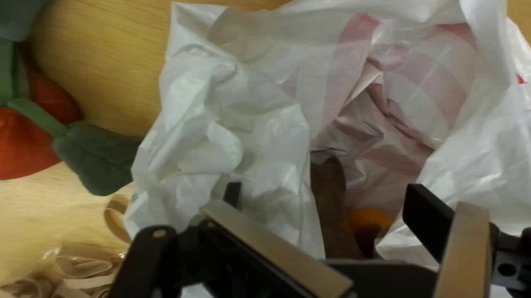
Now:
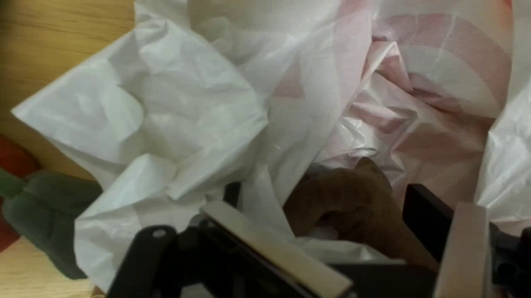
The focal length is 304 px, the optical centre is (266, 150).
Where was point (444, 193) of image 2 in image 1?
[397, 202]
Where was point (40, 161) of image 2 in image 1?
[82, 110]
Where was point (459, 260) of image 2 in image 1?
on the gripper
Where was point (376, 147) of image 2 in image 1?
[347, 150]
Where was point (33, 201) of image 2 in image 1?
[72, 142]
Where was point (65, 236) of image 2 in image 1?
[90, 168]
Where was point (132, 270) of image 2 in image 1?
on the gripper
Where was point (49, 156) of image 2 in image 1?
[89, 104]
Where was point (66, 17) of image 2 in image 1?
[114, 2]
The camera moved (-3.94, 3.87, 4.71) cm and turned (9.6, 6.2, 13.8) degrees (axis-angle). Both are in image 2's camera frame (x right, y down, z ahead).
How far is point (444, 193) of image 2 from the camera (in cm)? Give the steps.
Match in image 1: (397, 202)
Lens distortion: small
Corrected for the turn = (397, 202) rotated by (-9.6, -6.2, -13.8) degrees = (378, 223)
Parallax in x = 378 - 444 = -66 px
Pixels from centre = 378 - 266 = 112 px
Depth = (focal length * move right - pixels from centre * move ahead) / parallax = (304 * (-3.94) - 112 * 4.71) / (-66) = (-1197.76 - 527.52) / (-66) = -1725.28 / (-66) = 26.1 cm
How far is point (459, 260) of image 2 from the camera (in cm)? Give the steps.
Match in image 1: it moves with the camera, so can't triangulate
Estimated depth ≈ 8.6 cm
